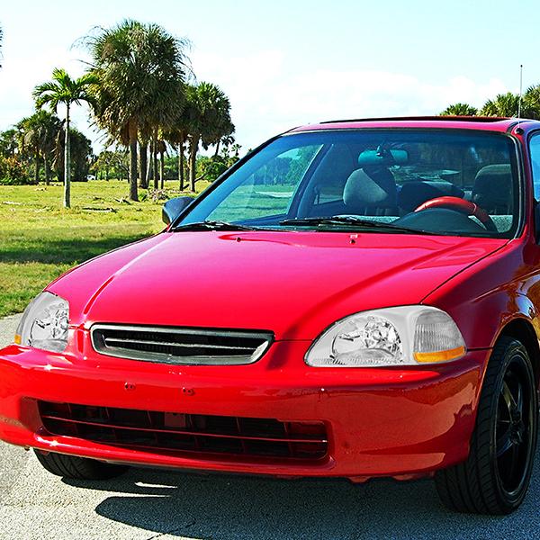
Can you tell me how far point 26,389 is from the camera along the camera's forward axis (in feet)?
11.6

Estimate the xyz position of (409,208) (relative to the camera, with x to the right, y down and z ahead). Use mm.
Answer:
(621, -274, 4488)

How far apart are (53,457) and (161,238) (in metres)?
1.04

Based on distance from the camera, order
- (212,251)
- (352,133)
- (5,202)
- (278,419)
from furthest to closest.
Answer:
1. (5,202)
2. (352,133)
3. (212,251)
4. (278,419)

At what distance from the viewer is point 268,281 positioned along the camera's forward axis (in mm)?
3553

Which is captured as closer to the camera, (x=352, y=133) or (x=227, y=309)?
(x=227, y=309)

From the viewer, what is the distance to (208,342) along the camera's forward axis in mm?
3342

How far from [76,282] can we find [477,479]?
1641mm

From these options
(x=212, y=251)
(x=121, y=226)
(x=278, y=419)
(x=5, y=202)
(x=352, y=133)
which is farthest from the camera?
(x=5, y=202)

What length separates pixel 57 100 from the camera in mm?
37125

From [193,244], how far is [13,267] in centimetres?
963

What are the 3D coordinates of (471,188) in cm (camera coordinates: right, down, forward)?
(90, -37, 454)

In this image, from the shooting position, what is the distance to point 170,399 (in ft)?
10.7

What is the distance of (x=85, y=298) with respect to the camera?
12.0 ft

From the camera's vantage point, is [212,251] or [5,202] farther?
[5,202]

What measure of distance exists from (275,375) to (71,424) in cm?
84

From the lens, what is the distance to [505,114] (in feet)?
237

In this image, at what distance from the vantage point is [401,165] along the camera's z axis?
472cm

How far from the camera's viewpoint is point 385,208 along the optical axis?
4523mm

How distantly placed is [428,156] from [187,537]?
2.18 metres

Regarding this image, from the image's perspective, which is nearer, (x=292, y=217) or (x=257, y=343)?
(x=257, y=343)

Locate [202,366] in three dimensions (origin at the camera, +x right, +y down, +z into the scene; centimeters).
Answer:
(-22, 31, 328)

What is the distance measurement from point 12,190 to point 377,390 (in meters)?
61.2
